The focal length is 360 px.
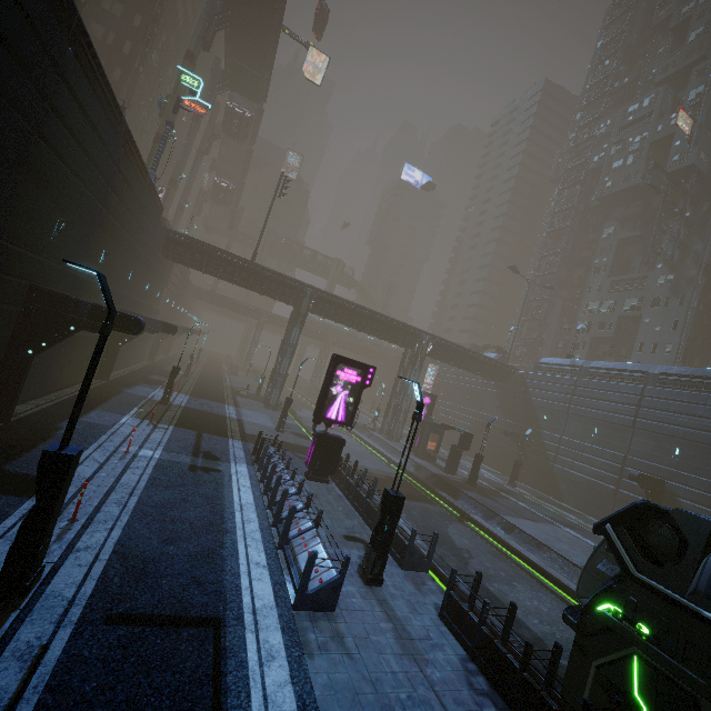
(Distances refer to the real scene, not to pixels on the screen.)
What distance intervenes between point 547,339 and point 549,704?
187 feet

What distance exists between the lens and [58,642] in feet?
17.9

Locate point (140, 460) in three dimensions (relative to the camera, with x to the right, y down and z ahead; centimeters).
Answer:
(-786, 384, 1299)

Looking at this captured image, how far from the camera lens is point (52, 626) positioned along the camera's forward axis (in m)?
5.69

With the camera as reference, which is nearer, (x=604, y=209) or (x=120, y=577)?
(x=120, y=577)

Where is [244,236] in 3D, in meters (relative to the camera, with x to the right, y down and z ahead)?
(-23.59, -25.49, 75.88)

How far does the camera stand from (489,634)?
7848 mm

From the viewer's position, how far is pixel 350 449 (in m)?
32.5

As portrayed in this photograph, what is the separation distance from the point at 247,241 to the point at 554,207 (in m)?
59.8

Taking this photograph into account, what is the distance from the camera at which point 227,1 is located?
36.3m

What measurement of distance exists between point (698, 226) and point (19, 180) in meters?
61.6

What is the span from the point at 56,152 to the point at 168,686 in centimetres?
1466

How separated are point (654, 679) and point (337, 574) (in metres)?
6.21

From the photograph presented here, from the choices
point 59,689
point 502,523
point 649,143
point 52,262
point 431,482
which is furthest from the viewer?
point 649,143

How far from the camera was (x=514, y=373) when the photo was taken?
140ft

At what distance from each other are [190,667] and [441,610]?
618cm

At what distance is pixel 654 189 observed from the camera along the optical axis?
44.7m

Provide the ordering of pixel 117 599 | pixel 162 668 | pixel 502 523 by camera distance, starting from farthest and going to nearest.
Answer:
pixel 502 523 > pixel 117 599 > pixel 162 668

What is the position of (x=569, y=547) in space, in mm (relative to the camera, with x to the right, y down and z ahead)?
(11646, 10436, 19359)

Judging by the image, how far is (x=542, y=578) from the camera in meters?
16.2

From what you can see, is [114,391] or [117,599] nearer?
[117,599]

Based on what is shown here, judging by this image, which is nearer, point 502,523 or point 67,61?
point 67,61

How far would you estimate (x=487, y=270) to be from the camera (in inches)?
3031
